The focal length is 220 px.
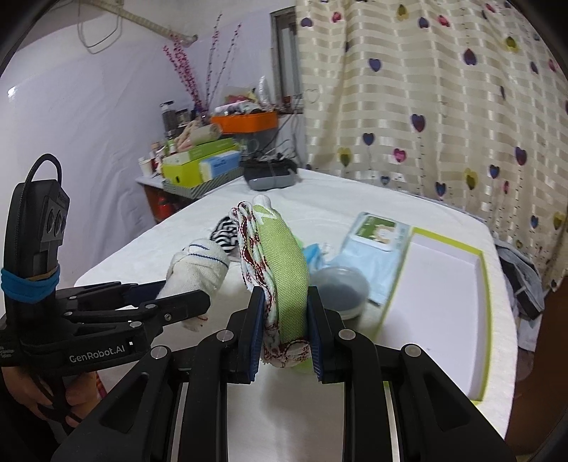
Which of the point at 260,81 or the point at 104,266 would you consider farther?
the point at 260,81

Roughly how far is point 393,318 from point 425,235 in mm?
186

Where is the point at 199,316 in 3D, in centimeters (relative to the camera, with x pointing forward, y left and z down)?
(14.6, 6.1, 5.7)

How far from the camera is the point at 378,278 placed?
24.5cm

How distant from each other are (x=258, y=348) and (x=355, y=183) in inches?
23.31

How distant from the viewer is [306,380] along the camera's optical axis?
7.64 inches

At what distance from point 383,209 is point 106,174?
127.5 centimetres

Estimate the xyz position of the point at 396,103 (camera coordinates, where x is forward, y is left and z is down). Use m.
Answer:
(0.553, -0.378, -0.449)

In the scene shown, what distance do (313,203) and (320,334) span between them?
45.3 cm

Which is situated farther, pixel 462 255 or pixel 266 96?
pixel 266 96

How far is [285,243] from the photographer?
0.12 m

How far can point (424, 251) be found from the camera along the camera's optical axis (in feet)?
1.10

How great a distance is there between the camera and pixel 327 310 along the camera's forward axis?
0.334ft

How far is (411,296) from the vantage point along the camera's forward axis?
0.862 ft

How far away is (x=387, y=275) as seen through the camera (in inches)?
9.54

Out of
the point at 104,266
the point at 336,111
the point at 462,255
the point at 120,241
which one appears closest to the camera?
the point at 462,255

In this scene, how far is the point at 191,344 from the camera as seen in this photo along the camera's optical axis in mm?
233

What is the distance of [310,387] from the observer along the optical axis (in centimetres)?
18.7

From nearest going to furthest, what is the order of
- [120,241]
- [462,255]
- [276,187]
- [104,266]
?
[462,255] < [104,266] < [276,187] < [120,241]

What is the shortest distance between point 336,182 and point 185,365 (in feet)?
2.01

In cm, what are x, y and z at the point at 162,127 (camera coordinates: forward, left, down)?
(100.6, 69.0, -64.2)

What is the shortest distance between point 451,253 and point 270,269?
0.37m
